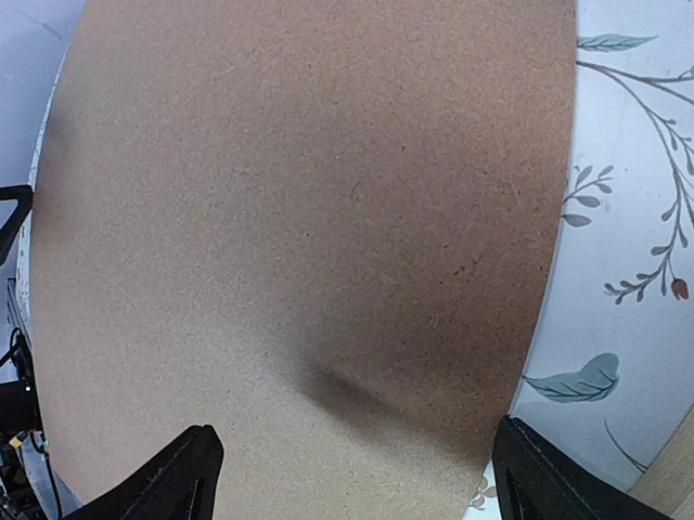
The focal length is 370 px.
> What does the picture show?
A close view of a flat brown board lying on a white surface with a leafy pattern, with two dark gripper fingers at the bottom edge.
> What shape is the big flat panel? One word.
Rectangular
> distance from camera to the spot at pixel column 144, row 380? Use a full sentence.
The spot at pixel column 144, row 380 appears at a camera distance of 16.8 centimeters.
> Is the spot at column 305, row 195 nearer to the camera than the spot at pixel column 114, row 382, or the other way round? Use a full sentence.
Looking at the spot at pixel column 114, row 382 and the spot at column 305, row 195, the camera sits closer to the spot at column 305, row 195.
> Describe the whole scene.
A plain brown, speckled board fills most of the view, with a soft shadow on it between two black gripper fingertips. To its right is a white surface printed with grey-green leaves and sprigs, with a piece of light wood at the lower right corner. Dark equipment and cables are partly visible along the left edge.
